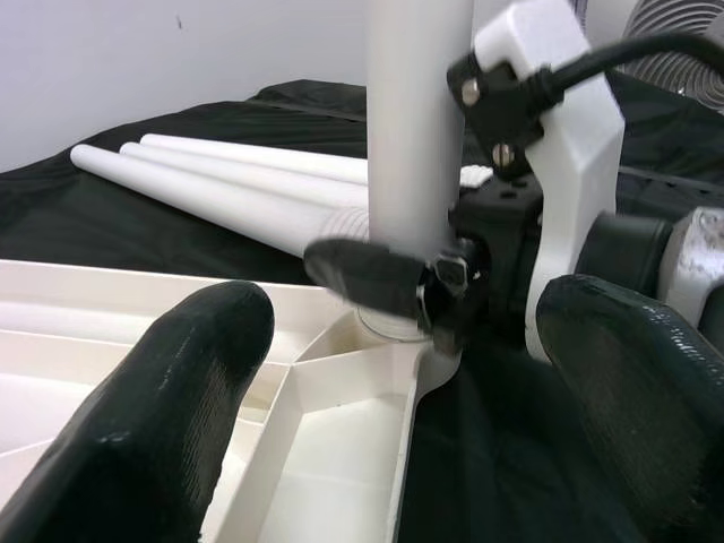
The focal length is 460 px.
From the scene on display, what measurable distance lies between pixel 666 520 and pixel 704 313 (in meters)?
0.078

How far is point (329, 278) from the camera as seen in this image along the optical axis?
183mm

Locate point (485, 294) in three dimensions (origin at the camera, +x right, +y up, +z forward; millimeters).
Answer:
(43, -9, 162)

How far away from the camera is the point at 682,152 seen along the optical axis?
0.432 metres

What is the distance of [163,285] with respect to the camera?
0.787 ft

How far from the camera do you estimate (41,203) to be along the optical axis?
0.389 metres

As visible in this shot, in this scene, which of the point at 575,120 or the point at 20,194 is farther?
the point at 20,194

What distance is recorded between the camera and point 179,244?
1.095 ft

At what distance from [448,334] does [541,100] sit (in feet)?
0.278

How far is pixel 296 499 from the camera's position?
0.165m

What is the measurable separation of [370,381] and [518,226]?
0.092 meters

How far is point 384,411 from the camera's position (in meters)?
0.191

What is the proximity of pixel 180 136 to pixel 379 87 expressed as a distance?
406 millimetres

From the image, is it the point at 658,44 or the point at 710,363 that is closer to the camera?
the point at 710,363

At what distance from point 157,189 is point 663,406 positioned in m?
0.388

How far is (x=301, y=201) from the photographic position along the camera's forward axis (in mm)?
293

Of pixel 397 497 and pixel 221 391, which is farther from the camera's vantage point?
pixel 397 497

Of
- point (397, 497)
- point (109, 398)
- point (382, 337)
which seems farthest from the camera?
point (382, 337)

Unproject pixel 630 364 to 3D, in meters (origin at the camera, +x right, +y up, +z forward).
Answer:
(0.041, -0.015, 0.070)

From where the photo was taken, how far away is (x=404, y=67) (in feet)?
0.489

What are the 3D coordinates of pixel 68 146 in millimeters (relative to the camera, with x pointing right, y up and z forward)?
(-318, 132, 477)

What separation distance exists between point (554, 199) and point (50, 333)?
261mm

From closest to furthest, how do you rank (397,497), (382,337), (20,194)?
1. (397,497)
2. (382,337)
3. (20,194)
